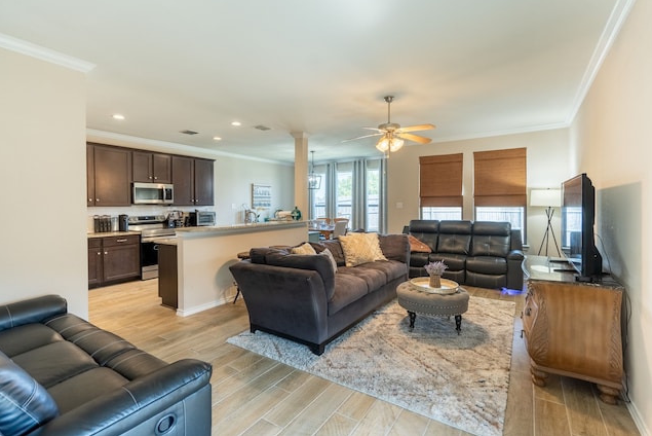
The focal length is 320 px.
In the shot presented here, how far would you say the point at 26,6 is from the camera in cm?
212

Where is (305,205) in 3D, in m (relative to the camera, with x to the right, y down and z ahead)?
(-0.37, -0.23, 5.66)

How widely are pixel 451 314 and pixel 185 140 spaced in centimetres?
576

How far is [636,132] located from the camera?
202 cm

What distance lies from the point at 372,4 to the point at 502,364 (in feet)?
9.53

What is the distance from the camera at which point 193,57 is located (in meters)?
2.82

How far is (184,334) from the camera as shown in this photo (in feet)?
10.7

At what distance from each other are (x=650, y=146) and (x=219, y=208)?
7286 millimetres

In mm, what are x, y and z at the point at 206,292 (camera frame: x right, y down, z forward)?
(-1535, 959, 4066)

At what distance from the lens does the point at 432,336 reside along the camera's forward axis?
123 inches

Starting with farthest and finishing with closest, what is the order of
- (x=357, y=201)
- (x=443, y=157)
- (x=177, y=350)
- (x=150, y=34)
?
(x=357, y=201) → (x=443, y=157) → (x=177, y=350) → (x=150, y=34)

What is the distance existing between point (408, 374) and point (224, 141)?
220 inches

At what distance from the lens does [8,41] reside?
8.19ft

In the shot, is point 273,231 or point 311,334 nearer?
point 311,334

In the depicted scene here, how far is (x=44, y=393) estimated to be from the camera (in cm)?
114

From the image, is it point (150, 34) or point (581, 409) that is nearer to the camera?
point (581, 409)

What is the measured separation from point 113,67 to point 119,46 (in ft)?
1.59

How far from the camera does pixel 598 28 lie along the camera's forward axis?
2.41 meters

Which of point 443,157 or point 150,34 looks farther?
point 443,157

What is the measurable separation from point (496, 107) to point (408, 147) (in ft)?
8.20

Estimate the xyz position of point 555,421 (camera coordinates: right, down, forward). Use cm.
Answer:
(140, 124, 193)

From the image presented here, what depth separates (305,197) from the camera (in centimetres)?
564

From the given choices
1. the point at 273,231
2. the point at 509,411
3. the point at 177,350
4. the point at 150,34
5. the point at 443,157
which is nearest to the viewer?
the point at 509,411
